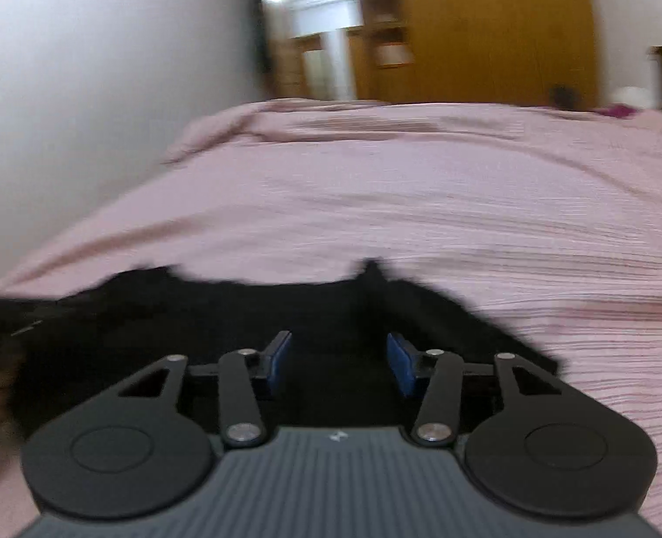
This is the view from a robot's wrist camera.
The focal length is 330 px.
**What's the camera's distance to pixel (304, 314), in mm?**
238 mm

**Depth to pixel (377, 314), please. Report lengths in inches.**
8.8 in

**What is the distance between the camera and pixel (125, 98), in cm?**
157.6 cm

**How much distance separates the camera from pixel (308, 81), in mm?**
3147 mm

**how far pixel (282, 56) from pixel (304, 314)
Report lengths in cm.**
319.1 cm

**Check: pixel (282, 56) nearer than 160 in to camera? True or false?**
true

